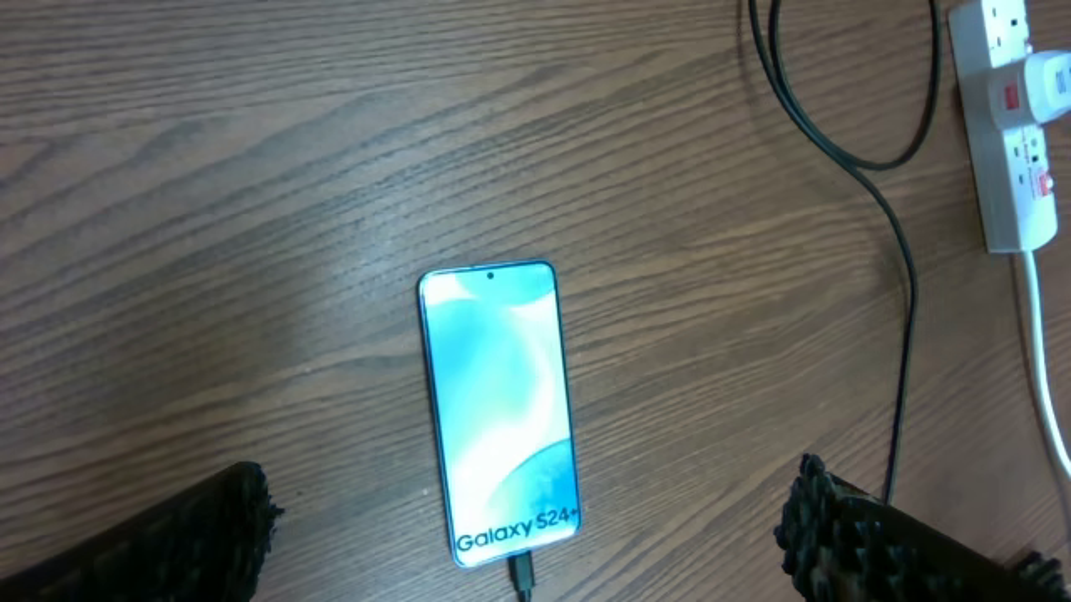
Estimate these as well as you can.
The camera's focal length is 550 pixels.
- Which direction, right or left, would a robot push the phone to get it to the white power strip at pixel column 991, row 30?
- right
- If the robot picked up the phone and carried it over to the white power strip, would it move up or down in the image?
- up
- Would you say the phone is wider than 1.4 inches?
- yes
